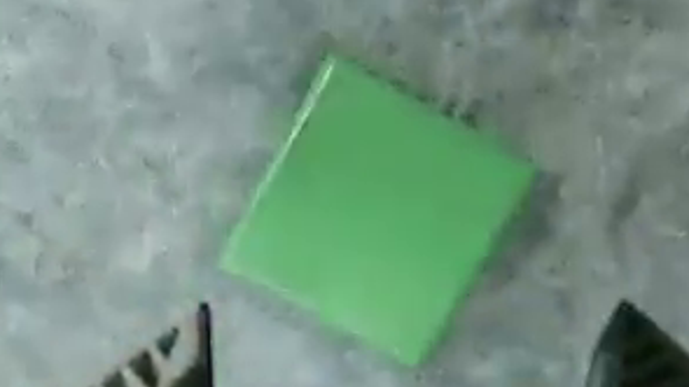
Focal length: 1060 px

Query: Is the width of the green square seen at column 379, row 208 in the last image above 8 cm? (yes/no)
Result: no
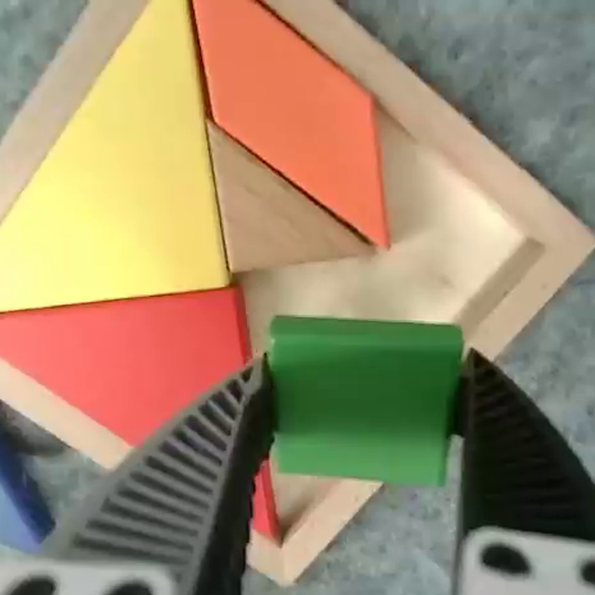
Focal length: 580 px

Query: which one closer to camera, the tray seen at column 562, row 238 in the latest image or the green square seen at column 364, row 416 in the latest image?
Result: the green square
